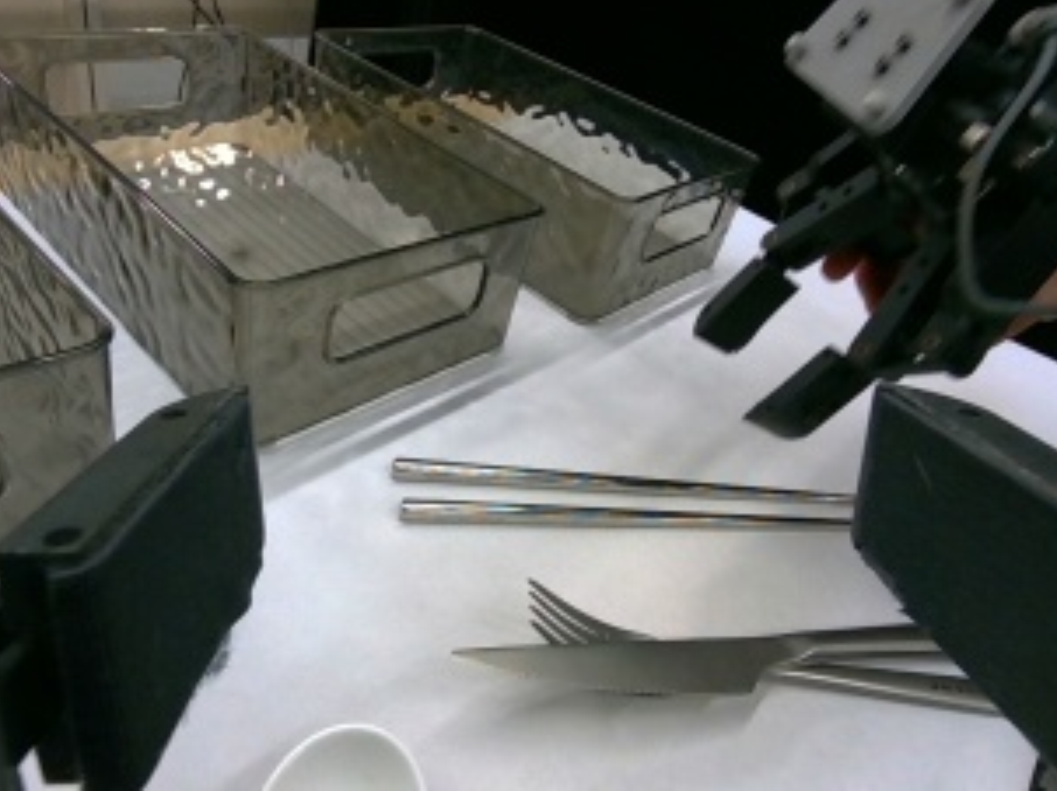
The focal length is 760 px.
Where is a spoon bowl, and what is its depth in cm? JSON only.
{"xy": [341, 757], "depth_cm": 19.5}
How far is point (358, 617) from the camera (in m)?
0.246
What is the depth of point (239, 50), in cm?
46.4
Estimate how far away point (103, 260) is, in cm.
32.4
